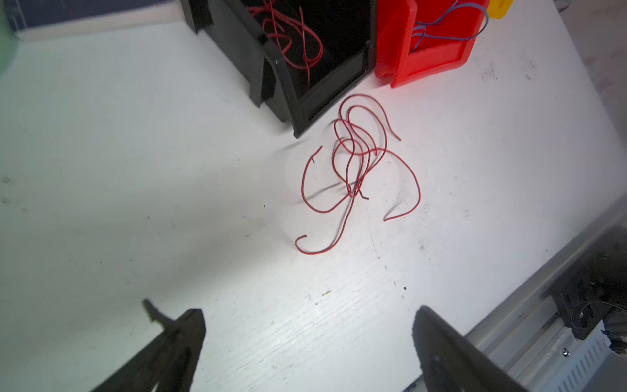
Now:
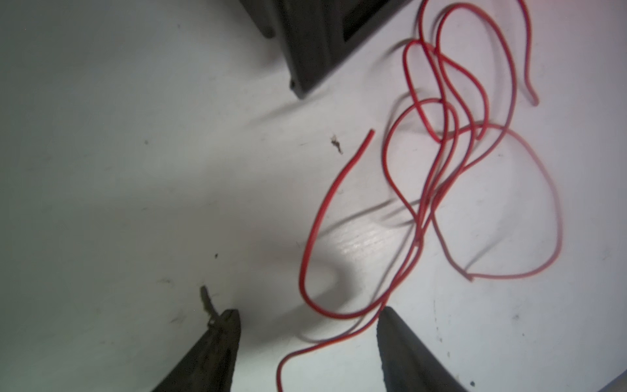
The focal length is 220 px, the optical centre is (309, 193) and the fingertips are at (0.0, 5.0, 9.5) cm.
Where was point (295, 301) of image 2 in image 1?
[300, 229]
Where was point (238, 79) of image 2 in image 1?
[268, 136]
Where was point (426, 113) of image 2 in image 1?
[346, 145]
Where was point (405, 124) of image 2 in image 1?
[340, 151]
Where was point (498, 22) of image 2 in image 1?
[373, 111]
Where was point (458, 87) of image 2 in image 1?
[360, 135]
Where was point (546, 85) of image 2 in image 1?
[403, 133]
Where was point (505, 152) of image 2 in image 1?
[391, 161]
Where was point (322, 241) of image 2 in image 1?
[310, 200]
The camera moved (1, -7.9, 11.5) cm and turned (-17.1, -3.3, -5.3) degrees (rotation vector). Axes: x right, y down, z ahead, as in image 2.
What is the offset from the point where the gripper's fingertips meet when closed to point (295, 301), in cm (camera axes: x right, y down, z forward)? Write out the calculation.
In image 1: (300, 229)
Lens distortion: small
Corrected for the turn = (300, 229) rotated by (17.1, 3.3, 5.3) degrees = (313, 163)
Parallax in y = 163 - 301 = -138 px
Pixels from centre = 163 - 193 = -30 px
Depth = (focal length * move down - pixels from centre * move ahead) / parallax = (220 * (-7.9) - (-30) * 11.5) / (-138) = (-1738 - (-345)) / (-138) = -1393 / (-138) = 10.1 cm
Right of the camera ~ -0.6 cm
Down from the camera ~ 4.7 cm
From the fingertips = (right, down, depth) - fingertips = (-0.6, 4.7, 10.1) - (0.0, 5.0, 9.5) = (-0.6, -0.3, 0.6) cm
Would closing now pinch that exact spot? maybe
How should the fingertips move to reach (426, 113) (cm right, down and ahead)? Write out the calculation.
In image 1: (346, 145)
Lens distortion: small
Corrected for the turn = (346, 145) rotated by (17.1, 3.3, 5.3) degrees = (373, 73)
Parallax in x = 373 - 426 = -53 px
Pixels from centre = 373 - 309 = 64 px
Depth = (focal length * move right - pixels from centre * move ahead) / parallax = (220 * 1 - 64 * 11.5) / (-53) = (220 - 736) / (-53) = -516 / (-53) = 9.7 cm
Right of the camera ~ 5.2 cm
Down from the camera ~ -3.3 cm
From the fingertips = (right, down, depth) - fingertips = (5.2, -3.3, 9.7) - (0.0, 5.0, 9.5) = (5.2, -8.3, 0.2) cm
Would closing now pinch that exact spot? no
